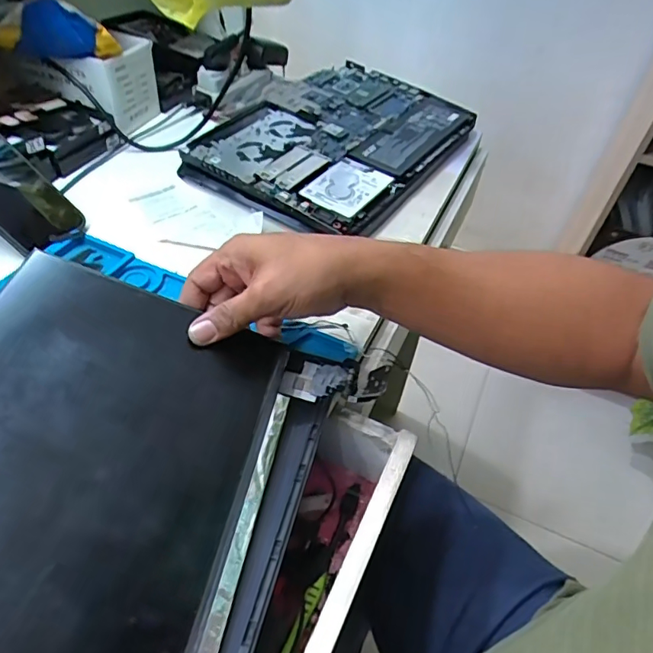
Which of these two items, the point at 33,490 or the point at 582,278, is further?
the point at 582,278

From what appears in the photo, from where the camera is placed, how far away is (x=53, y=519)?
0.29 meters

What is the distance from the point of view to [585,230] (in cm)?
110.5

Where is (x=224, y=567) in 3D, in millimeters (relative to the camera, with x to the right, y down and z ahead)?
(-60, 143, 303)

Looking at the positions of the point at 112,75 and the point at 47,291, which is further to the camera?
the point at 112,75

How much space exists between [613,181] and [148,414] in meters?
1.02

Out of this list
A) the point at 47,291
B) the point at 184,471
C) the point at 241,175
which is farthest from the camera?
the point at 241,175

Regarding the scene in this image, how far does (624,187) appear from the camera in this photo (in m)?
0.99

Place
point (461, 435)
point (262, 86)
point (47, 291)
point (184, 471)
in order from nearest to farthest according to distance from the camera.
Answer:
point (184, 471) → point (47, 291) → point (262, 86) → point (461, 435)

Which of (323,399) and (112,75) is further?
(112,75)

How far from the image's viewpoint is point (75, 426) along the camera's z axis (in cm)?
32.0

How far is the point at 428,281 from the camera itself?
378 mm

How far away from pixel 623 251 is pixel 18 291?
45.60 inches

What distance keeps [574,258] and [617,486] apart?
106.6 centimetres

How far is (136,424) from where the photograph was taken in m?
0.33

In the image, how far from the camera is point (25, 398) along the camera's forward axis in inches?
12.62

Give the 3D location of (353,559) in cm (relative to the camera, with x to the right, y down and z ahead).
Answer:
(1.9, 16.2, 35.5)

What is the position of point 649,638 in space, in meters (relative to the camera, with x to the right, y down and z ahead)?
(0.137, 0.132, 0.216)

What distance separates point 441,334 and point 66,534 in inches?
11.35

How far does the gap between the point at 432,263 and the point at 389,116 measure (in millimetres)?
450

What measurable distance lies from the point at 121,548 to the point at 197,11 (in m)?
0.46

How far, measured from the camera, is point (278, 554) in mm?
322

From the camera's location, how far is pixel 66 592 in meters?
0.27
